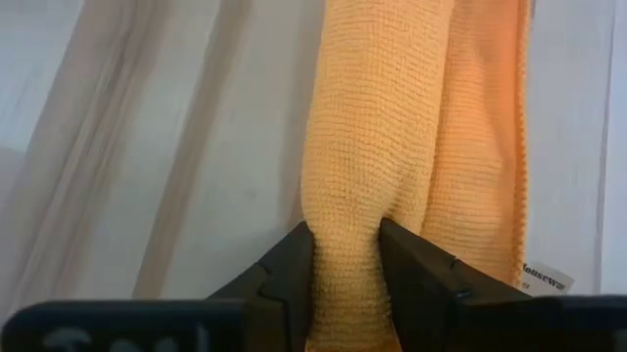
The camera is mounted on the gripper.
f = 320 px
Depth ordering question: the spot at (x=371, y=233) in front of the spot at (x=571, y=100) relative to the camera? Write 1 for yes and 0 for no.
1
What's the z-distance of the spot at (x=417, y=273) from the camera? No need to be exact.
approx. 7cm
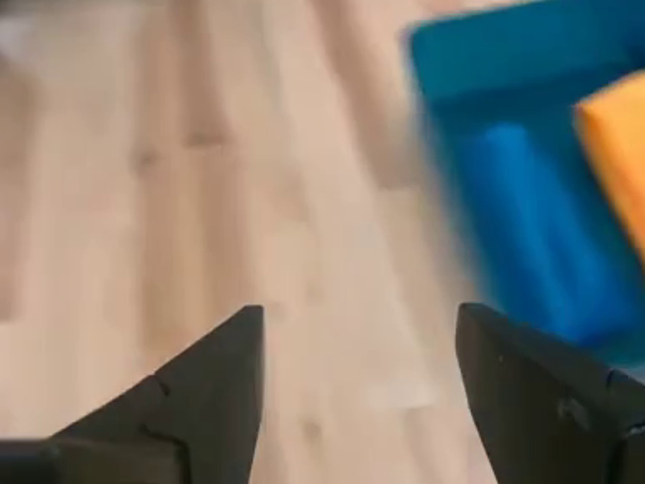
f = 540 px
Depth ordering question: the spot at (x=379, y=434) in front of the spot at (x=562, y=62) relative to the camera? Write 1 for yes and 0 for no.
1
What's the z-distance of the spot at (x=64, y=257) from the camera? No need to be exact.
approx. 38cm
